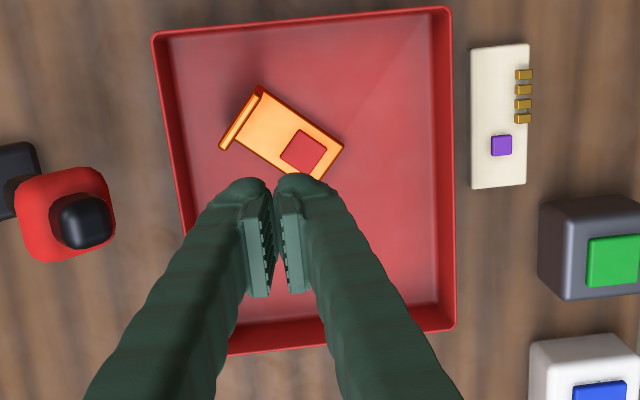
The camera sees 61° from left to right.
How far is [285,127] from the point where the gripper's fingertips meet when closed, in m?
0.23

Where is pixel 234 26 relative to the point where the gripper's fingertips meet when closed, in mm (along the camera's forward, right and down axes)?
(154, -42, -134)

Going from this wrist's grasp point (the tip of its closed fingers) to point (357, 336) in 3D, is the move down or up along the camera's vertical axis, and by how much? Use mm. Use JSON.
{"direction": "down", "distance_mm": 19}

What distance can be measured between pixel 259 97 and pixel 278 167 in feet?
0.28

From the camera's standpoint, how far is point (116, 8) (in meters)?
0.42

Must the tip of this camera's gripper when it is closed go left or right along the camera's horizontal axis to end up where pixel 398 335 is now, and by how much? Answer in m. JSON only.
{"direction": "right", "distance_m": 0.036}

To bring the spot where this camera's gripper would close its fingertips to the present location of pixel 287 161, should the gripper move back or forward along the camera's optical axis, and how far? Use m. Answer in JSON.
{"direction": "forward", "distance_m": 0.219}

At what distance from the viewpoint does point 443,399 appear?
95mm

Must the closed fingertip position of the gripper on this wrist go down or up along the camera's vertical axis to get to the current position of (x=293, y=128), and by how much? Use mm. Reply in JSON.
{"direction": "up", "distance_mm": 70}

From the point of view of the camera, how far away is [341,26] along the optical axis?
0.44 m

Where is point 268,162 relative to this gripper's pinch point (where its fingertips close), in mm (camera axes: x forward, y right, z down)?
(224, -25, -42)

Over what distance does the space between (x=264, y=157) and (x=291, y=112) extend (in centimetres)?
4.4

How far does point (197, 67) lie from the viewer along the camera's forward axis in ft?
1.44

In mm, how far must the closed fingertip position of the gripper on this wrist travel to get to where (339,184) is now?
246

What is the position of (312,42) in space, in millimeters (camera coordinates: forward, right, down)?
(439, -6, -128)

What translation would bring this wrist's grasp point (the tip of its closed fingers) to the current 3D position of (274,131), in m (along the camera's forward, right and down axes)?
(0.216, -0.019, -0.067)

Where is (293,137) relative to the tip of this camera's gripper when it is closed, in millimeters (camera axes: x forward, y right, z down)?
(214, -3, -62)

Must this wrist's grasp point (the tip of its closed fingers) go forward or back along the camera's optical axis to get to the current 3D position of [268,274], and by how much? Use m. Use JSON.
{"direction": "back", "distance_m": 0.030}

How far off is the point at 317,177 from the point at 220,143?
0.10 m

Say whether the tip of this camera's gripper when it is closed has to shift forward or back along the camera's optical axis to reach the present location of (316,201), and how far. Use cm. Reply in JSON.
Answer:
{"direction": "back", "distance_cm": 2.2}
